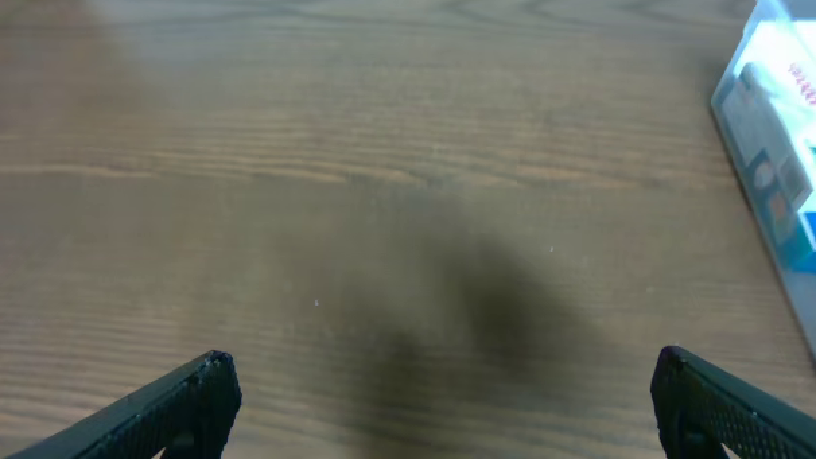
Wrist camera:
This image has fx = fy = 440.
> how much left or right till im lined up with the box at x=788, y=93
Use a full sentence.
The arm's lateral step to align the jaws with the box at x=788, y=93 is 23.3 cm to the right.
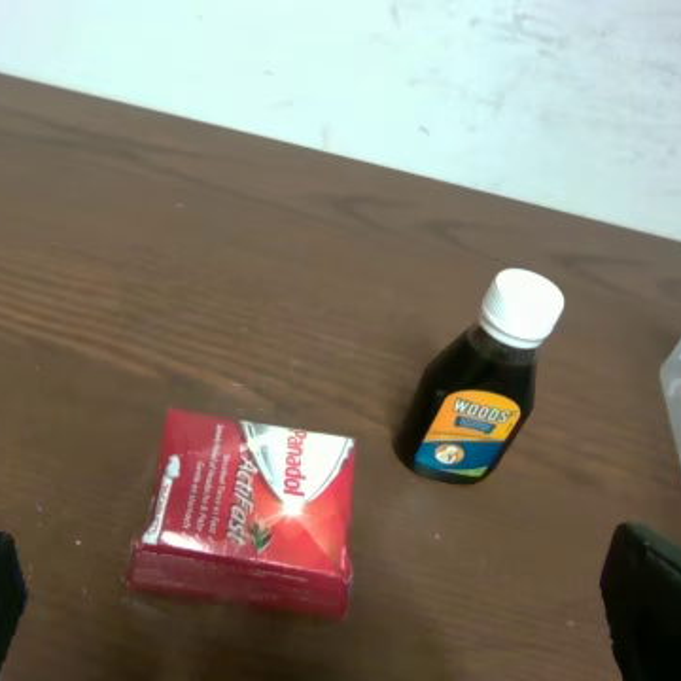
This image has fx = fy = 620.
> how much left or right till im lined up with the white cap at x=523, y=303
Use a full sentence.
The arm's lateral step to align the jaws with the white cap at x=523, y=303 is 9.2 cm to the right.
